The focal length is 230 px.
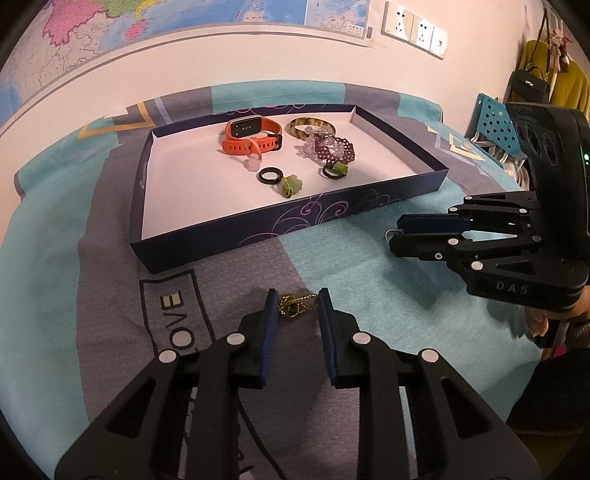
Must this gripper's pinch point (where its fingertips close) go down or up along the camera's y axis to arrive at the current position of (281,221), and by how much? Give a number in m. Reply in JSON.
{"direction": "up", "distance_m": 0.046}

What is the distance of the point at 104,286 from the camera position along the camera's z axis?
0.11 meters

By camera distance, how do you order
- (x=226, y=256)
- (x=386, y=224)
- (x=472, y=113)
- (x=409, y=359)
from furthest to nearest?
(x=472, y=113)
(x=386, y=224)
(x=226, y=256)
(x=409, y=359)

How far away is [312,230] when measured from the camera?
0.17 metres

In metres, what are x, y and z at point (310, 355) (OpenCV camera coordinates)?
(0.007, 0.063, 0.110)

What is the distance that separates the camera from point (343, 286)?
14.0 cm

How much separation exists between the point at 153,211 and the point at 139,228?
0.147 ft

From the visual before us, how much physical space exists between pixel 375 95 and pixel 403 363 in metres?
0.51

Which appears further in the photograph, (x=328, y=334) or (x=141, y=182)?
(x=141, y=182)

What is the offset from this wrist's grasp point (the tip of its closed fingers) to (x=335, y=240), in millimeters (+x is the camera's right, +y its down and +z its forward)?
(28, -33, 33)

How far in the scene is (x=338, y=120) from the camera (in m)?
0.31

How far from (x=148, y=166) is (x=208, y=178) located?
0.07 metres

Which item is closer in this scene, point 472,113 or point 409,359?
point 409,359

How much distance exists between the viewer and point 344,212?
0.17m

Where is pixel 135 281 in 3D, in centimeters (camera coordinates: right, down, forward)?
(-10.7, 2.9, 12.1)

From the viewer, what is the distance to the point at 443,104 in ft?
1.68

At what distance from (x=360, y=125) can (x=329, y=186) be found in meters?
0.18

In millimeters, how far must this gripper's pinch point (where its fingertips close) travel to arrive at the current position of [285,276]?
17

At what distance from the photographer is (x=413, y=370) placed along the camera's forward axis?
0.06 meters

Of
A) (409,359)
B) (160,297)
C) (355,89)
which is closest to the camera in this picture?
(409,359)

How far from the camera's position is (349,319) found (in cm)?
9.3

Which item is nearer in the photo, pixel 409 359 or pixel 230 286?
pixel 409 359

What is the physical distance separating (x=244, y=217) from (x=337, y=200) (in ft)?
0.22

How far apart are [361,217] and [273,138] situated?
0.12 metres

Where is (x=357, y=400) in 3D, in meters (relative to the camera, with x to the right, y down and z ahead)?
(0.032, 0.086, 0.094)

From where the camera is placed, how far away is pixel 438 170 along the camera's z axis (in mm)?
216

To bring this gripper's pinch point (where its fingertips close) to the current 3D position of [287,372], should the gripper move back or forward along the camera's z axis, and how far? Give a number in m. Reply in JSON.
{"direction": "back", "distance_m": 0.028}
